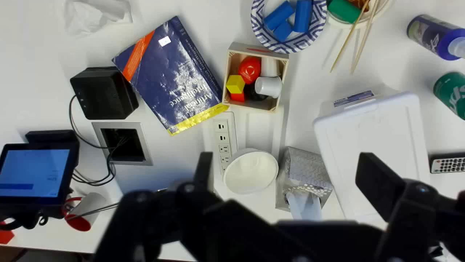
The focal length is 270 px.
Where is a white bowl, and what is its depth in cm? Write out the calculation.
Location: (251, 172)
Edge pixels: (231, 162), (271, 183)
Apparent span = √((271 - 231)² + (183 - 162)²) = 45 px
Actual span ≈ 13.9 cm
Distance = focal length · actual span / apparent span = 270 · 13.9 / 45 = 83.4 cm
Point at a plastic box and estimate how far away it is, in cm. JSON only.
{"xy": [368, 122], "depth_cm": 54.3}
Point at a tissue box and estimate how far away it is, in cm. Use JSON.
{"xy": [302, 174], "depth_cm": 69.9}
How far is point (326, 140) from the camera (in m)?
0.575
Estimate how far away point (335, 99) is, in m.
0.660
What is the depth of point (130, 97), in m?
0.713
